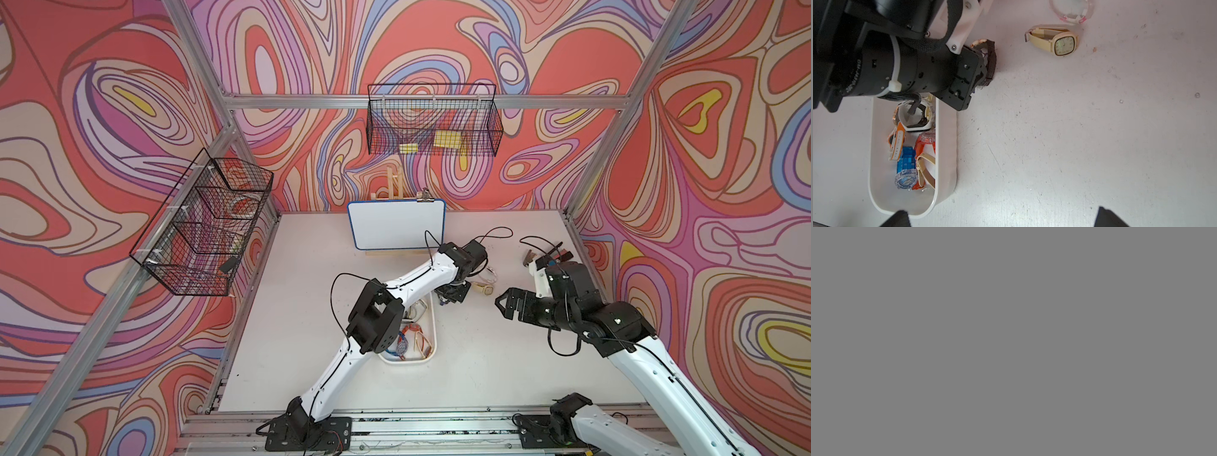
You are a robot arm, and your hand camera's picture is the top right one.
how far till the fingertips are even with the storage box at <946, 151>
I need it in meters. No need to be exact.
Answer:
Approximately 0.21 meters.
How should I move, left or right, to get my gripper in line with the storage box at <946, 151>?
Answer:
Easy: left.
